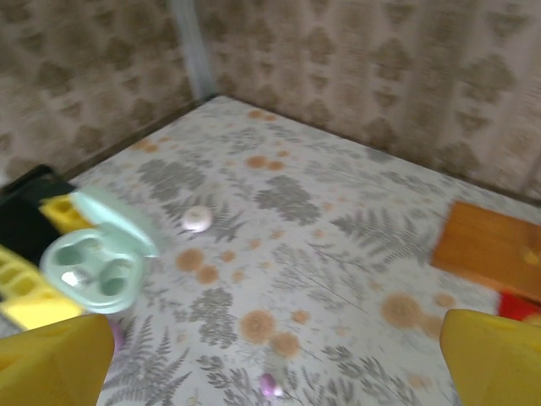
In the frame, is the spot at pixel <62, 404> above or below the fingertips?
below
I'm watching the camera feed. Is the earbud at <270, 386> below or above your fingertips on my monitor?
below
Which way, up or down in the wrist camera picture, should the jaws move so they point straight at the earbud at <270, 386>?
down
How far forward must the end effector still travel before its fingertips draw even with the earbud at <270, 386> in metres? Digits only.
0.155
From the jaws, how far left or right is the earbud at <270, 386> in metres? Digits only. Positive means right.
-0.002
